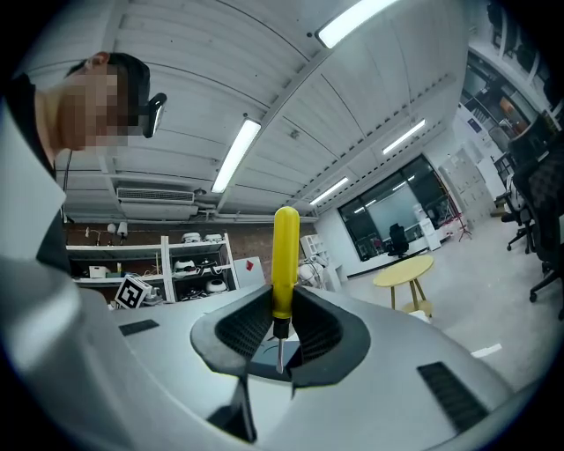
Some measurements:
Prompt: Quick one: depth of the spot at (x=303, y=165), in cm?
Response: ~270.7 centimetres

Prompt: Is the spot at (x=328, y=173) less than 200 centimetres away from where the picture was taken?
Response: no

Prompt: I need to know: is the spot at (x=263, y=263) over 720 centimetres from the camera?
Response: no

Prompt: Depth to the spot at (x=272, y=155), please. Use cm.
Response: ~221.1 centimetres

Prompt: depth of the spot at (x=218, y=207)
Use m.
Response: ~2.731 metres

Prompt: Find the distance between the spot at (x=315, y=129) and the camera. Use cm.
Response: ~191.0 centimetres

